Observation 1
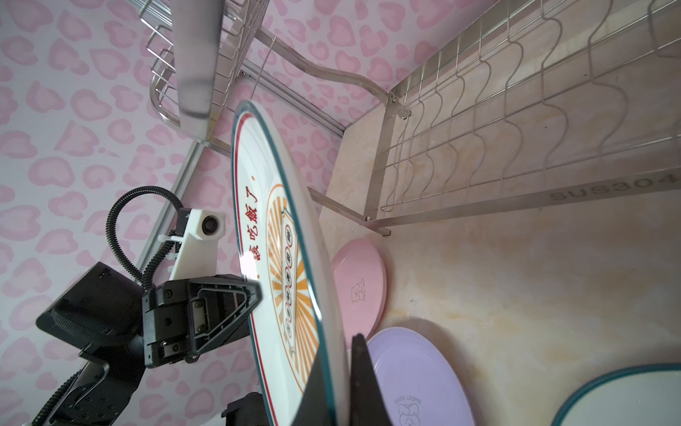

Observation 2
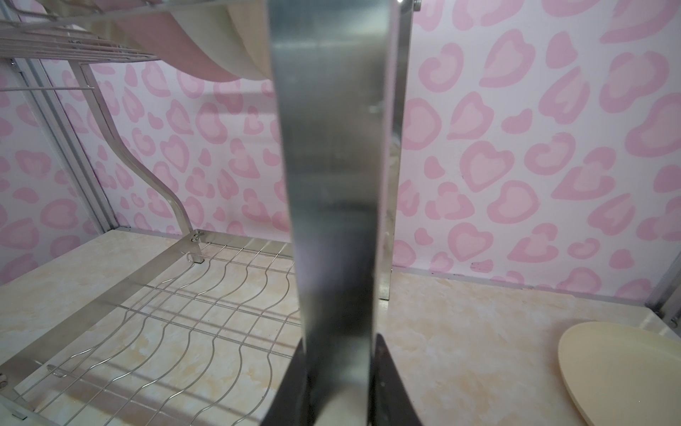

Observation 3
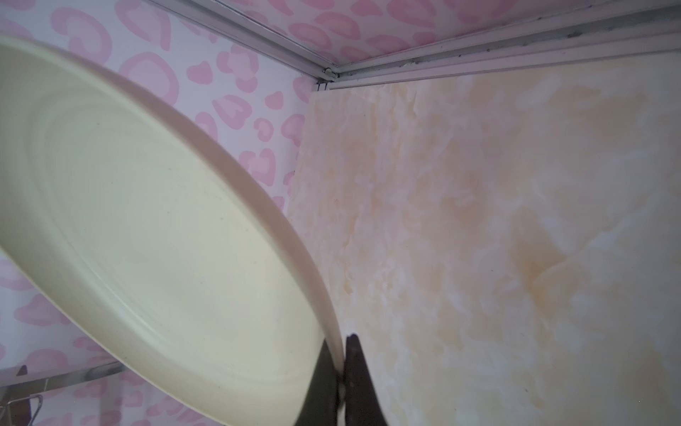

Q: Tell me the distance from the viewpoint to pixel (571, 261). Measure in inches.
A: Roughly 5.6 inches.
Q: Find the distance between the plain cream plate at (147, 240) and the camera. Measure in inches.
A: Roughly 4.8 inches.
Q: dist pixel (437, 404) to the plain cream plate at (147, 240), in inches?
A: Roughly 9.5 inches.
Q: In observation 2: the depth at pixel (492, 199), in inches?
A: Roughly 15.4 inches.
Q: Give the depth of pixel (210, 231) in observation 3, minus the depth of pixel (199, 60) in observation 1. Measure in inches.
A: -3.1 inches.
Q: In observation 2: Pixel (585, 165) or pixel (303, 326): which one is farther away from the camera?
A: Pixel (585, 165).
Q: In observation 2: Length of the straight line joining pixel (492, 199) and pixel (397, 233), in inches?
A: Roughly 6.5 inches.
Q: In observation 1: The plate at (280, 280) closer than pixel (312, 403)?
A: No.
